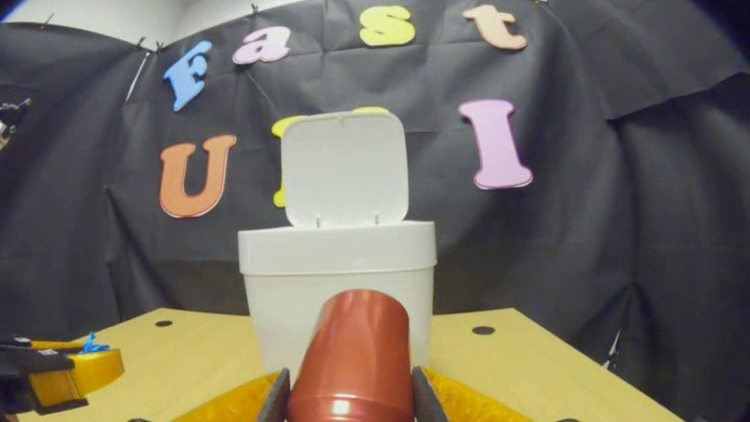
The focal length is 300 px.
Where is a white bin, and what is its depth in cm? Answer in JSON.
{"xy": [346, 247], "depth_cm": 25.7}
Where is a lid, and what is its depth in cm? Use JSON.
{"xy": [346, 186], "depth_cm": 44.4}
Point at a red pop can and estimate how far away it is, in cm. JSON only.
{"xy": [350, 409], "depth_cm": 9.9}
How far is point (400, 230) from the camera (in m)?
0.255
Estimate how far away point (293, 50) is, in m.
0.816
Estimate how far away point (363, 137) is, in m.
0.429
